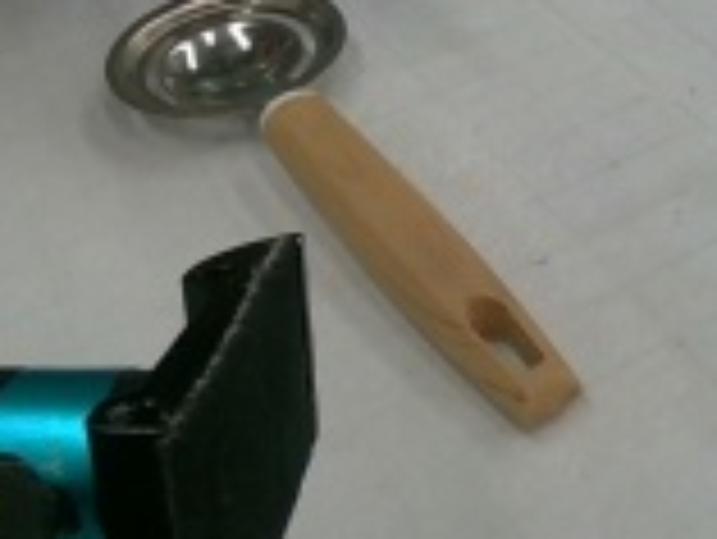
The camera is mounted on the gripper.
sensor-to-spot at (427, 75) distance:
309 mm
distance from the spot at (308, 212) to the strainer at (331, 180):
20 mm
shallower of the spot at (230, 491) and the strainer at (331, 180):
The spot at (230, 491)
